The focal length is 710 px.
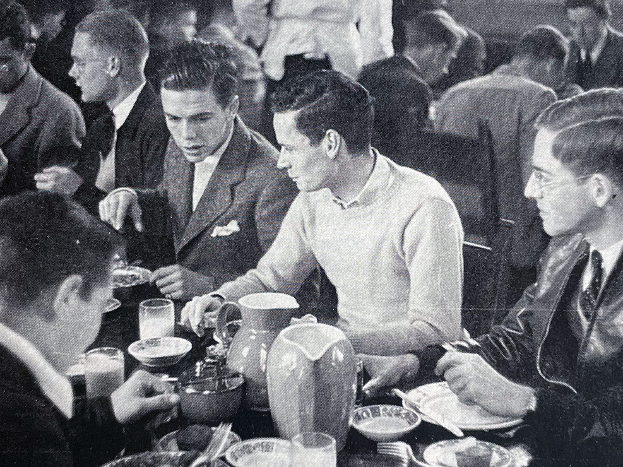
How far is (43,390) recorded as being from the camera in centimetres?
142

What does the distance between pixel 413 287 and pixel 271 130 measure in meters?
0.47

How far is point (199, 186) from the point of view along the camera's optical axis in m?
1.69

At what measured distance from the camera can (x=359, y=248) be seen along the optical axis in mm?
1603

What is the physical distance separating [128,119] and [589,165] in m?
1.04

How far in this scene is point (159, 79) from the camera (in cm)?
164

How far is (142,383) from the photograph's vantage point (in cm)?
136

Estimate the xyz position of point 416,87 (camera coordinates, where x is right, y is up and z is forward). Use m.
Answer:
(0.23, 0.32, 1.58)

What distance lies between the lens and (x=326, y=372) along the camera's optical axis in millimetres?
1227

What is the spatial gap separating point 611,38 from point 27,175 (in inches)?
53.8

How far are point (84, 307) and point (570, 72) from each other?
116cm

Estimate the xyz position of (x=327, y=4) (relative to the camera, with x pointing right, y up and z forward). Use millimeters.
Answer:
(35, 510, 1589)

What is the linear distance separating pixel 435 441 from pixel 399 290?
386 millimetres

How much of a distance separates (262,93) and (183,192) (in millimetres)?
304

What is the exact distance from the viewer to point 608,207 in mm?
1495

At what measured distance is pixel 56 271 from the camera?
60.7 inches

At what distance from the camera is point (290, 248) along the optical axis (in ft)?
5.43

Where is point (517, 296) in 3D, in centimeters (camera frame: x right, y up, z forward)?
(46, -14, 158)

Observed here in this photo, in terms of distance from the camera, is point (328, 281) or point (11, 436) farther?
point (328, 281)
